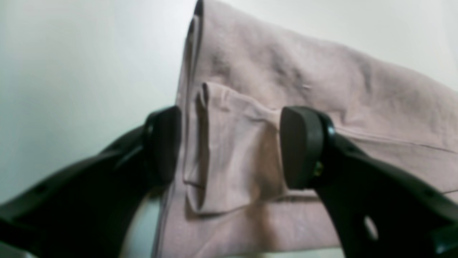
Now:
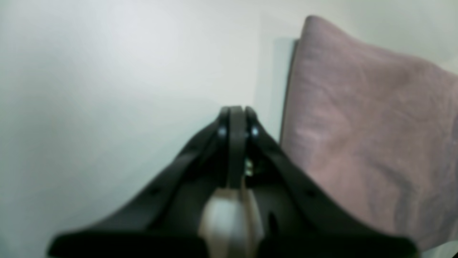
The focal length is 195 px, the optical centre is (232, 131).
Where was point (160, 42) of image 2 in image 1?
[380, 49]
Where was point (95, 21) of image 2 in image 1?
[358, 35]
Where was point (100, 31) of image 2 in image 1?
[359, 40]
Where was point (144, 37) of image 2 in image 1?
[374, 45]
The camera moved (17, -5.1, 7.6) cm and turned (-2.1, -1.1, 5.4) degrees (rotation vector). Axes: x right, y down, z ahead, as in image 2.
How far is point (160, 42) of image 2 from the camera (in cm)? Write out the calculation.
In image 1: (380, 49)
Lens distortion: small
Corrected for the turn = (380, 49) rotated by (2.1, 1.1, -5.4) degrees = (380, 25)
Parallax in x = 380 - 160 = 220 px
Pixels from centre = 380 - 232 = 148 px
Depth = (focal length * move right - pixels from centre * move ahead) / parallax = (195 * 17 - 148 * 7.6) / 220 = (3315 - 1124.8) / 220 = 2190.2 / 220 = 10.0 cm
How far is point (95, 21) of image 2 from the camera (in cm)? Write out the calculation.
In image 1: (358, 35)
Lens distortion: small
Corrected for the turn = (358, 35) rotated by (2.1, 1.1, -5.4) degrees = (356, 13)
Parallax in x = 356 - 95 = 261 px
Pixels from centre = 356 - 232 = 124 px
Depth = (focal length * move right - pixels from centre * move ahead) / parallax = (195 * 17 - 124 * 7.6) / 261 = (3315 - 942.4) / 261 = 2372.6 / 261 = 9.1 cm
